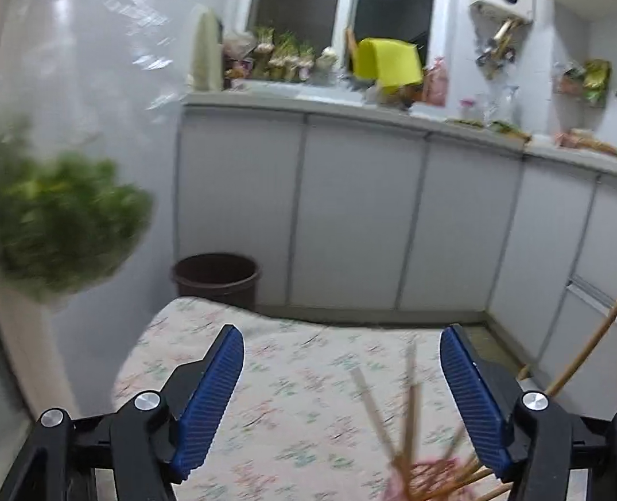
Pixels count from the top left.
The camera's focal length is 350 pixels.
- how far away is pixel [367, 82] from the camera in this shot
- 149.0 cm from the camera.
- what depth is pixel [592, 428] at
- I'd say 6.1 cm.
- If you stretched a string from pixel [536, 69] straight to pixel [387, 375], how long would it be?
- Best guess: 160.3 cm.
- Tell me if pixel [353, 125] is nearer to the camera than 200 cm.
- Yep
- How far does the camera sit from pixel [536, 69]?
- Its depth is about 127.2 cm.
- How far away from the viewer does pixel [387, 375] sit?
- 56.2 cm.
